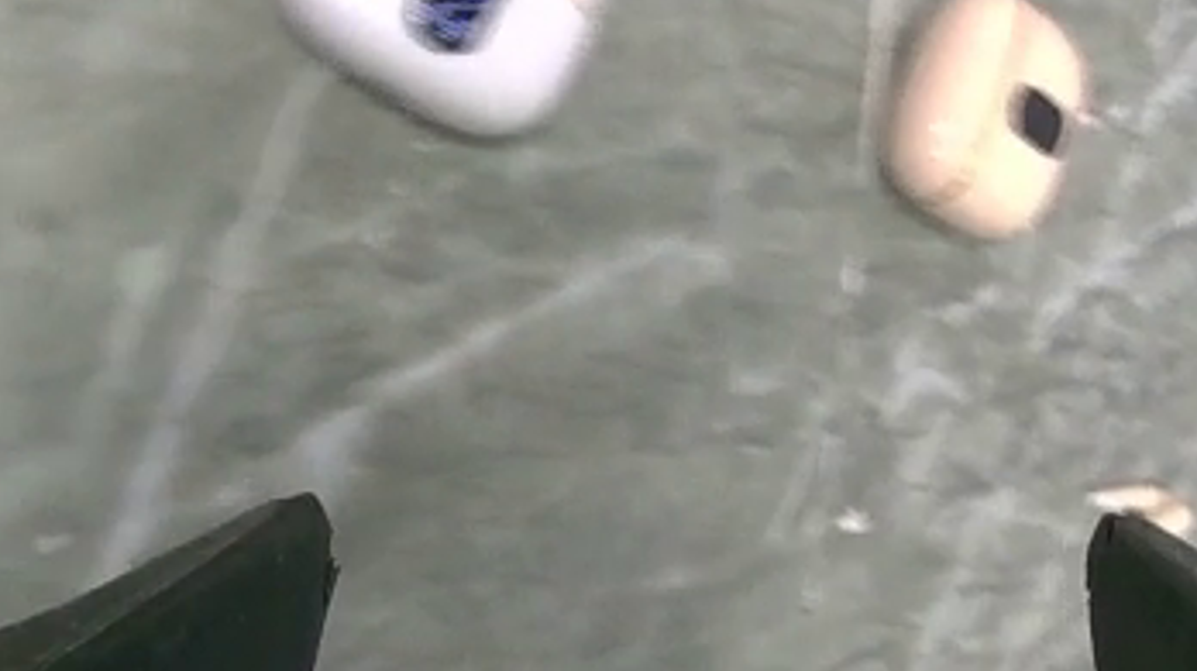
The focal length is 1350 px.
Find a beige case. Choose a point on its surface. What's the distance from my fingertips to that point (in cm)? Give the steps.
Where the fingertips would meet: pixel (705, 537), depth ≈ 14.9 cm
Beige case: pixel (964, 160), depth ≈ 29.2 cm
Forward = object depth - fingertip depth = 29.2 - 14.9 = 14.3 cm
Right of the fingertips ≈ 5.0 cm
Down from the fingertips ≈ -6.5 cm
Straight-line distance = √(forward² + right² + down²) = √(14.3² + 5.0² + (-6.5)²) = 16.5 cm
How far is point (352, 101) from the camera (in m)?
0.24
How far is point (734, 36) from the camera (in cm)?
28.5
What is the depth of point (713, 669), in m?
0.29
